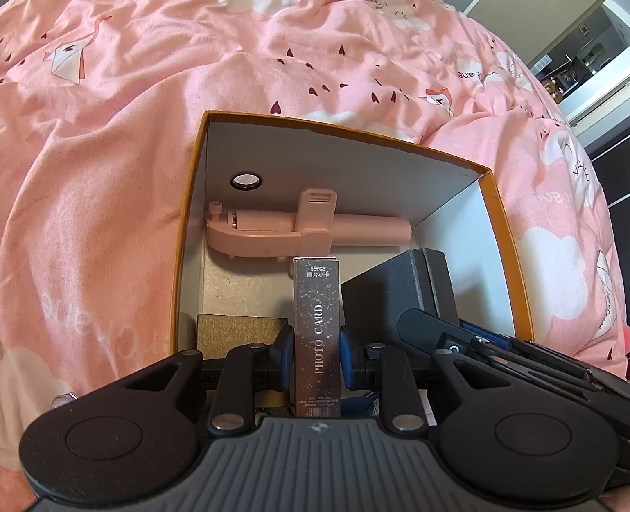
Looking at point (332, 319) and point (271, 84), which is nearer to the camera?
point (332, 319)

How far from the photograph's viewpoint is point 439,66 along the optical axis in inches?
17.72

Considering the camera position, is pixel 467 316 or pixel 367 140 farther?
pixel 467 316

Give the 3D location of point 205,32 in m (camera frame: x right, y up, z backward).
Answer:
(-0.126, 0.258, -0.266)

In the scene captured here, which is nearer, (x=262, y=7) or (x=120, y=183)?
(x=120, y=183)

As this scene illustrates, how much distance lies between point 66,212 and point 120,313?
8.1 centimetres

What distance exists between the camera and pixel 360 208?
0.841 ft

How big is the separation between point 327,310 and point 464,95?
0.500 m

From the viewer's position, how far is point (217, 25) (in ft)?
0.961

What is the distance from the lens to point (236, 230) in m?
0.219

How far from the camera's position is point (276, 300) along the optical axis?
23.3 cm

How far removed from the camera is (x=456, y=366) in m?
0.086

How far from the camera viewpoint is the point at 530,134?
37.8 cm

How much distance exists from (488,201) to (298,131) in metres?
0.156

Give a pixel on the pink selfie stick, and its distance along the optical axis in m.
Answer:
(276, 233), 0.223 m

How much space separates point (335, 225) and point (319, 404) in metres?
0.150

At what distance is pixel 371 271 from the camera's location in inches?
7.53

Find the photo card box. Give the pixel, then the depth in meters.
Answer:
(317,335), 0.145 meters

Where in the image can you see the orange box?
(195, 200)

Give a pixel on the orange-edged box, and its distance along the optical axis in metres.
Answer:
(185, 241), 0.126 metres

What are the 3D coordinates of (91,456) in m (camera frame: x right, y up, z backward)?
(-0.044, -0.039, -0.038)
